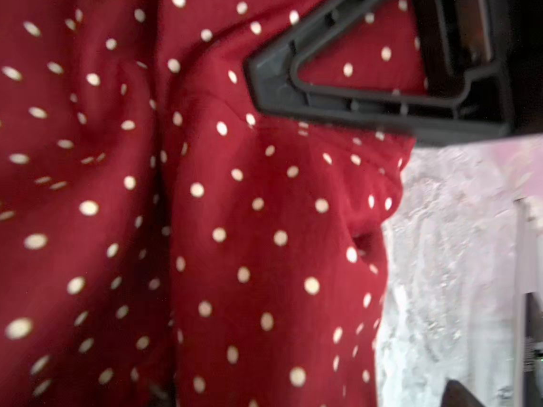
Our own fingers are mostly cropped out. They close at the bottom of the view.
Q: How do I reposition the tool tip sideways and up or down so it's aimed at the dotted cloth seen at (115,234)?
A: 5.3 centimetres to the left; 4.5 centimetres up
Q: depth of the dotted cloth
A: roughly 8.6 centimetres
